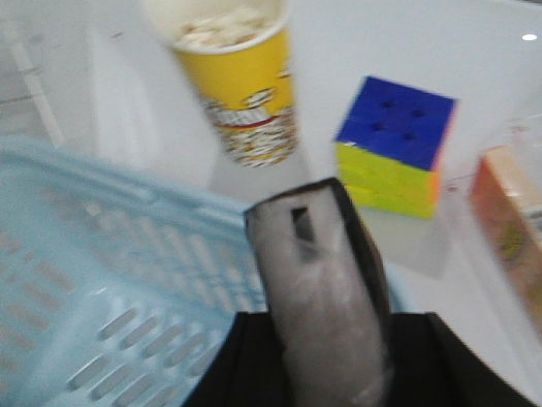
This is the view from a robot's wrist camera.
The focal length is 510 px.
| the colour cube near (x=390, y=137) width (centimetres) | 8.9 |
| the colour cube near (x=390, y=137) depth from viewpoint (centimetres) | 44.2 |
